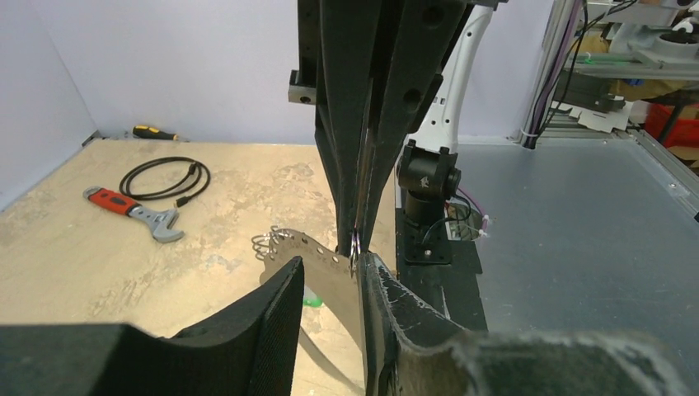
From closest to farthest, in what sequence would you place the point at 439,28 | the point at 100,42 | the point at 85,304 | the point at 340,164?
the point at 439,28 → the point at 340,164 → the point at 85,304 → the point at 100,42

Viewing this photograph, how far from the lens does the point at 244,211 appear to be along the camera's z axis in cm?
62.6

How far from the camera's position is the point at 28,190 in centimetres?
69.4

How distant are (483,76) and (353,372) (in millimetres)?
610

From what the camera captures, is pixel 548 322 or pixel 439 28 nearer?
pixel 439 28

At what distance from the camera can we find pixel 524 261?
527 millimetres

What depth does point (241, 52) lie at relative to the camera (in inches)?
28.84

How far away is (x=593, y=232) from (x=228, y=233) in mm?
600

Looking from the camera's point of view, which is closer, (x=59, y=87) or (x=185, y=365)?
(x=185, y=365)

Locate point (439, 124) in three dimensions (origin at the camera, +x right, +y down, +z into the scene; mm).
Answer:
(114, -102, 477)

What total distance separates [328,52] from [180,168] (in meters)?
0.697

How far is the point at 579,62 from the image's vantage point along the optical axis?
3.660 feet

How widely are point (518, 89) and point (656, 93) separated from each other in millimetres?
849

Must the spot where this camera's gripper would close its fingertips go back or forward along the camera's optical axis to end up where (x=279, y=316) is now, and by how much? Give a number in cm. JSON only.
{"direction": "back", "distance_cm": 5.7}

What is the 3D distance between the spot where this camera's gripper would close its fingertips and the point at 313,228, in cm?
45.0

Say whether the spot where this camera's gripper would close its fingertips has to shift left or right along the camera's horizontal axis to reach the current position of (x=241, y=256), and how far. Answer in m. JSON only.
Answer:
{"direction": "left", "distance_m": 0.168}

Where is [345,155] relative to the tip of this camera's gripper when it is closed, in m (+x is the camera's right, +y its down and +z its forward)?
(0.004, -0.044, 0.004)

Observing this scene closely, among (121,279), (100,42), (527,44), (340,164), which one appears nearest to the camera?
(340,164)

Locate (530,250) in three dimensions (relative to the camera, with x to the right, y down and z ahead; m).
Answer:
(0.271, 0.076, 0.545)

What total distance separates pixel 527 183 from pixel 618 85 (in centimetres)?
76.0

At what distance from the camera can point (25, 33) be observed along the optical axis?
0.697 metres

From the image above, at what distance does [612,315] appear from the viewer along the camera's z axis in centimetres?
45.6

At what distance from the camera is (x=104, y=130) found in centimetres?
88.9

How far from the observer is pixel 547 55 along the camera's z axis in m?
0.666

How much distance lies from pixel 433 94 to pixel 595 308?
446 mm

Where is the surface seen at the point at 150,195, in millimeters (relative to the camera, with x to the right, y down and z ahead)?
(-382, -10, 656)

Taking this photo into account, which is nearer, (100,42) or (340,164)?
(340,164)
